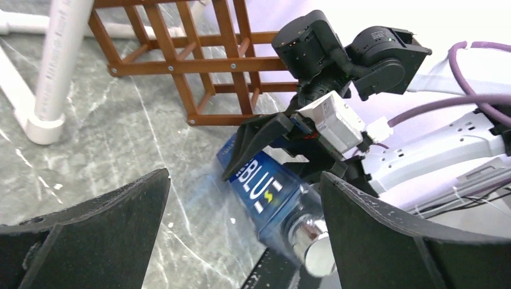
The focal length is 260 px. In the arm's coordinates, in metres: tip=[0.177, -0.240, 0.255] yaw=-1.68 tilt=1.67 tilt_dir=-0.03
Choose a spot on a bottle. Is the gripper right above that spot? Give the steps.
Bottle: at (281, 201)
Where the gripper would land: (122, 288)
Error right in the image: about 0.057 m
Error up in the image: about 0.024 m
Image right, in the arm's axes = (cos(yaw), sin(yaw)) = (cos(-1.68), sin(-1.68)) = (-0.109, -0.994)
Image up, in the arm's axes = (-sin(yaw), cos(yaw)) = (0.994, -0.109)
Move = error right * image right + error up * image up = 0.057 * (-0.109, -0.994) + 0.024 * (0.994, -0.109) = (0.018, -0.059) m
Goal = tip + move = (0.177, -0.240) + (0.018, -0.059) = (0.195, -0.299) m
Length of the move = sqrt(0.018^2 + (-0.059)^2) = 0.062 m
Lined up (within 0.02 m)? 0.062 >= 0.02, so no
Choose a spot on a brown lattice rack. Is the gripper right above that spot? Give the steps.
Brown lattice rack: at (241, 61)
Where the gripper would land: (122, 288)
Error right in the image: about 0.027 m
Error up in the image: about 0.293 m
Image right, in the arm's axes = (cos(yaw), sin(yaw)) = (cos(-1.68), sin(-1.68)) = (-0.109, -0.994)
Image up, in the arm's axes = (-sin(yaw), cos(yaw)) = (0.994, -0.109)
Move = error right * image right + error up * image up = 0.027 * (-0.109, -0.994) + 0.293 * (0.994, -0.109) = (0.288, -0.059) m
Goal = tip + move = (0.177, -0.240) + (0.288, -0.059) = (0.465, -0.299) m
Length of the move = sqrt(0.288^2 + (-0.059)^2) = 0.294 m
Lined up (within 0.02 m)? 0.294 >= 0.02, so no
